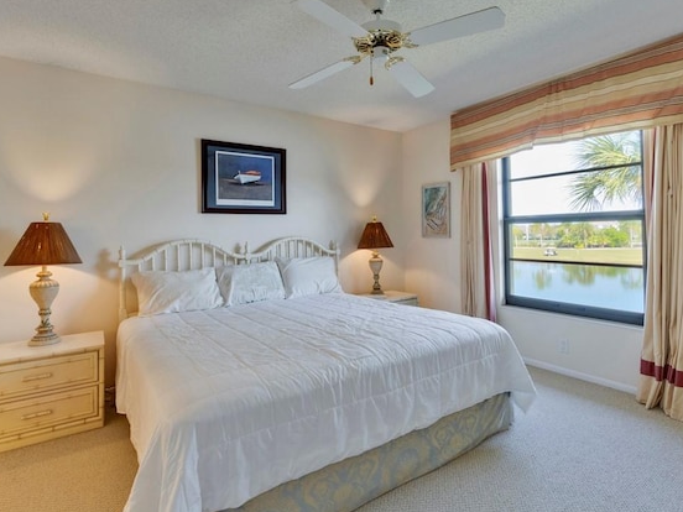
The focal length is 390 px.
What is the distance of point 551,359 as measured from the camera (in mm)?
3484

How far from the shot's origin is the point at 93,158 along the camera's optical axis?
3.12 metres

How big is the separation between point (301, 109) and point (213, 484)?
3.46m

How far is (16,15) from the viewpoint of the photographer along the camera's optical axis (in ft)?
7.64

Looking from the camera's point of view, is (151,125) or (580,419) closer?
(580,419)

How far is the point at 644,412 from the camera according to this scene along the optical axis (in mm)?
2624

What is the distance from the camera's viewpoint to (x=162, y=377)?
1686 millimetres

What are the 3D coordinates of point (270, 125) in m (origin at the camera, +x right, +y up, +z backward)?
(-0.71, 1.30, -3.93)

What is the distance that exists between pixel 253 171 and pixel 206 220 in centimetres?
66

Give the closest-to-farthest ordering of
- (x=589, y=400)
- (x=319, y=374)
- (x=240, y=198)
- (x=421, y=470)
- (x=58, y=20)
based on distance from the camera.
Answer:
(x=319, y=374) < (x=421, y=470) < (x=58, y=20) < (x=589, y=400) < (x=240, y=198)

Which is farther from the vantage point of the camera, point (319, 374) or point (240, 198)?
point (240, 198)

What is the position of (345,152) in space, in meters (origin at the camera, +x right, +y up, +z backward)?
(0.05, 1.18, -4.46)

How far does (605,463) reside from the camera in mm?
2083

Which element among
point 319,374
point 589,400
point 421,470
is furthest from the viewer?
point 589,400

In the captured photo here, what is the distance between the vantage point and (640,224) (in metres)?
2.90

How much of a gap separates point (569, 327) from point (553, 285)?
0.41 meters

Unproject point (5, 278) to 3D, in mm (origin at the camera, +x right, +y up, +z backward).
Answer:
(-2368, -162, -2853)

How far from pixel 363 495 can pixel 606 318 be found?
255 centimetres

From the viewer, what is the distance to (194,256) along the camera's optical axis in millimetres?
3563

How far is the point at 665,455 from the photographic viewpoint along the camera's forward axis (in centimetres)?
212

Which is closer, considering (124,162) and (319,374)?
(319,374)

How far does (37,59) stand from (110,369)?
2.34 m

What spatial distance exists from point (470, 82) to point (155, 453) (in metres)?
3.39
